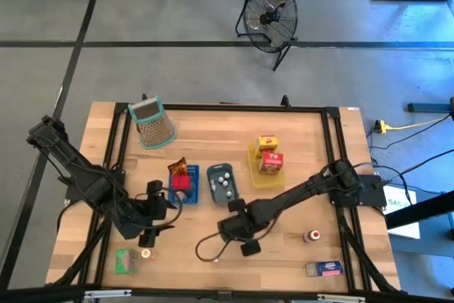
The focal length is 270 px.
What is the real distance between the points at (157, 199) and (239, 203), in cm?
33.1
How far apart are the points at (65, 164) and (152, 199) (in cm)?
22.1
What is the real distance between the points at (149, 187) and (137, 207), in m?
0.087
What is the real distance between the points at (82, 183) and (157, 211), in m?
0.186
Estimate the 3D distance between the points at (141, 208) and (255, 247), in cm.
39.3
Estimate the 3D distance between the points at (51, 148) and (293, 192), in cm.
61.1
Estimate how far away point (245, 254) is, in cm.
85.2
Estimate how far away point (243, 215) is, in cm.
77.2
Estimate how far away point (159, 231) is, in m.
0.719
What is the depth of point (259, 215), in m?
0.730
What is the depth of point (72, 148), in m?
0.791
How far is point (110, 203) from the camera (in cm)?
62.1
